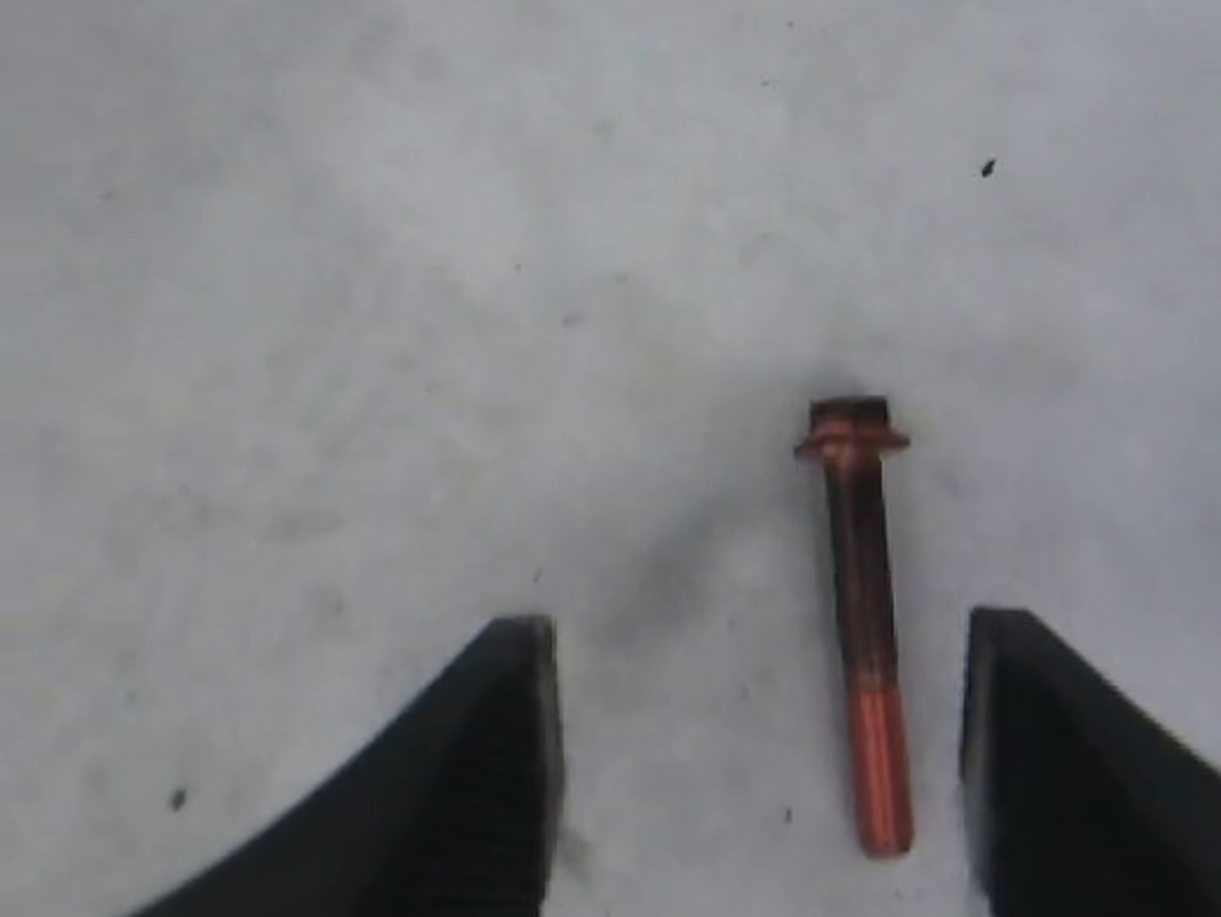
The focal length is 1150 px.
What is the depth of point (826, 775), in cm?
20.3
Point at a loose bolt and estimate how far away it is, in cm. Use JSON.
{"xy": [859, 611], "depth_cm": 20.1}
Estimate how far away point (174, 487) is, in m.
0.191
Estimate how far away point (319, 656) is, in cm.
19.1
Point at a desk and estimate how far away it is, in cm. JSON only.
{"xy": [352, 214], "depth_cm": 20.4}
